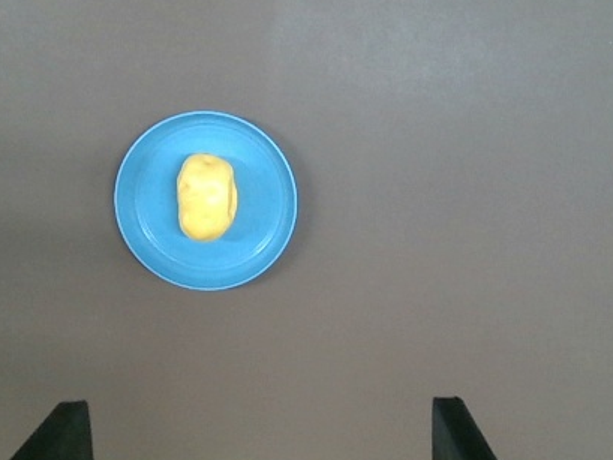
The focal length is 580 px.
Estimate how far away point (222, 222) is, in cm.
60.9
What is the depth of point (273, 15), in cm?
62.4
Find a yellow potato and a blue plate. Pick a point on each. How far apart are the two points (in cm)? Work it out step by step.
Yellow potato: at (204, 180), depth ≈ 60.2 cm
Blue plate: at (225, 262), depth ≈ 66.1 cm
Gap in the image plane ≈ 9.3 cm
Depth gap = 66.1 − 60.2 = 5.9 cm
Straight-line distance = √(gap in the image plane² + depth gap²) = √(9.3² + 5.9²) = 11.0 cm
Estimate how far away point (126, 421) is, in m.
0.707
